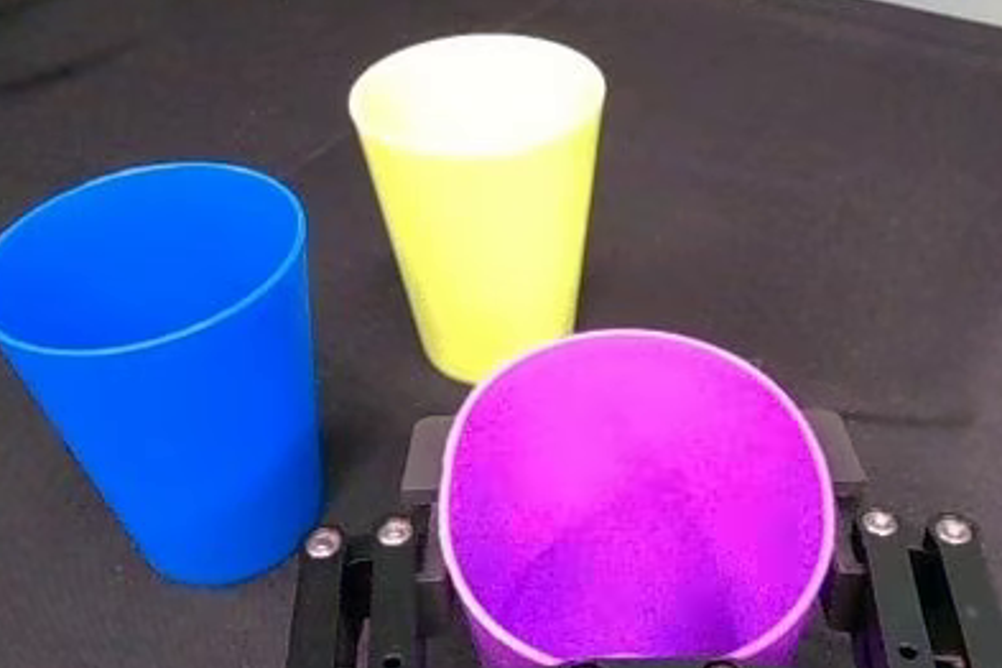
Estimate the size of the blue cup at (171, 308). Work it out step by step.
Actual size ≈ 9.1 cm
Opposite edges: (84, 185), (317, 514)
Size in the image = √((317 - 84)² + (514 - 185)²) = 403 px
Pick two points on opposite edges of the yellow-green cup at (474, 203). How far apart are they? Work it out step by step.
Actual size ≈ 5.6 cm
Opposite edges: (389, 230), (594, 167)
Size in the image = √((594 - 389)² + (230 - 167)²) = 214 px
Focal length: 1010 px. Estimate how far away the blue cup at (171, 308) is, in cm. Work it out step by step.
Distance from the camera = focal length · actual size / size in the image = 1010 · 9.1 / 403 = 22.8 cm
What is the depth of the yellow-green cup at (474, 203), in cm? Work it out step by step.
Distance from the camera = focal length · actual size / size in the image = 1010 · 5.6 / 214 = 26.4 cm
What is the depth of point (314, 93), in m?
0.427
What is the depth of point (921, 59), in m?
0.440
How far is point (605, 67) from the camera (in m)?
0.440
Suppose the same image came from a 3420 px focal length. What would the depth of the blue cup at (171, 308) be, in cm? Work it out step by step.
Distance from the camera = focal length · actual size / size in the image = 3420 · 9.1 / 403 = 77.2 cm
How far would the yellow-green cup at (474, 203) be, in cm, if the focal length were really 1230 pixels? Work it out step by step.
Distance from the camera = focal length · actual size / size in the image = 1230 · 5.6 / 214 = 32.2 cm
